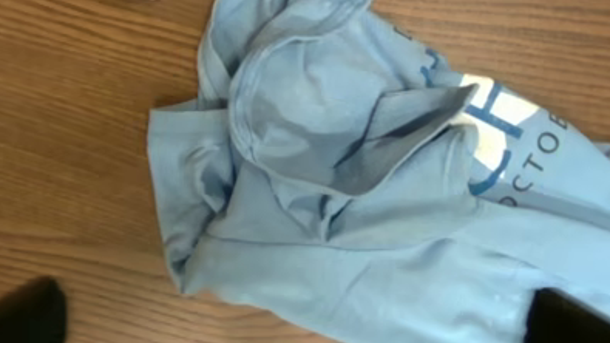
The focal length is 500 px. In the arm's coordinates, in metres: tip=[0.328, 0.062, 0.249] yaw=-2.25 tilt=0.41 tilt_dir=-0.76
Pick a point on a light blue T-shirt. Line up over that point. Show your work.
Light blue T-shirt: at (383, 196)
Where the gripper would land: (283, 166)
Error right in the picture ~ 0.065 m
Error up in the picture ~ -0.021 m
Picture right, in the arm's axes = (cos(yaw), sin(yaw)) = (cos(-2.25), sin(-2.25)) = (-0.628, -0.778)
Picture up, in the arm's axes = (-sin(yaw), cos(yaw)) = (0.778, -0.628)
Move = error right * picture right + error up * picture up = 0.065 * (-0.628, -0.778) + (-0.021) * (0.778, -0.628) = (-0.057, -0.037) m
New position = tip + move = (0.328, 0.062) + (-0.057, -0.037) = (0.271, 0.025) m
Distance to move = sqrt((-0.057)**2 + (-0.037)**2) = 0.068 m
Lined up before moving (within 0.02 m)? 0.068 >= 0.02, so no
